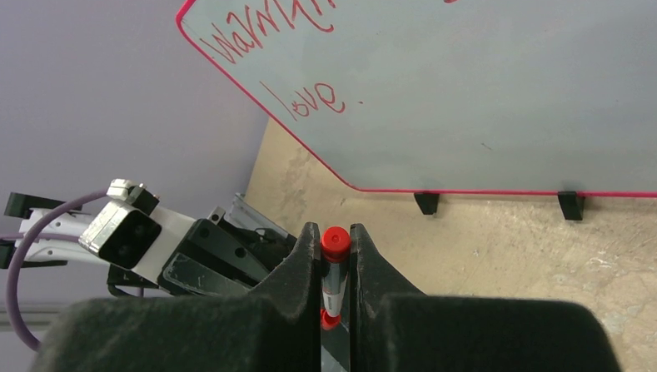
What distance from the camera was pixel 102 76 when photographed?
0.662 m

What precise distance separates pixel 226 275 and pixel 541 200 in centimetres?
28.8

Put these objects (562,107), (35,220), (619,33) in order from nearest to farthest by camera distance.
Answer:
(619,33)
(562,107)
(35,220)

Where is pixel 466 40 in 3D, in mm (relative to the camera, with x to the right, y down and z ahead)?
(84, -89, 218)

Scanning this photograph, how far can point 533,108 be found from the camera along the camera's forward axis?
0.774 ft

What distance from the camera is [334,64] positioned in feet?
0.985

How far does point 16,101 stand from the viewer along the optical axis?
60.6cm

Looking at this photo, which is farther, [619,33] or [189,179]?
[189,179]

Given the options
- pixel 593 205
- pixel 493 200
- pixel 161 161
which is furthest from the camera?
pixel 161 161

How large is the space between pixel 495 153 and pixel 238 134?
2.070 ft

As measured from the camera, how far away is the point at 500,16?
0.637 feet

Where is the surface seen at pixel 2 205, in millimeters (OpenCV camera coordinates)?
(-551, 33, 624)

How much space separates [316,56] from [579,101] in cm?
19.3

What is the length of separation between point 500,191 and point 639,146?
12.7 cm

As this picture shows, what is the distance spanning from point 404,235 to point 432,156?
0.449 ft

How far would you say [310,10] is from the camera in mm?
261

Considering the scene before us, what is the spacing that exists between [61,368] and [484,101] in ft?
0.884

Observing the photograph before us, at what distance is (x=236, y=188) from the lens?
0.845 metres

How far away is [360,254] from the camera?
0.346 feet

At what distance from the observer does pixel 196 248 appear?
11.19 inches

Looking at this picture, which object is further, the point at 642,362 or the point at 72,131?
the point at 72,131

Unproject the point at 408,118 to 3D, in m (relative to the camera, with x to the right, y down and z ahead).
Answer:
(0.070, -0.058, 0.313)
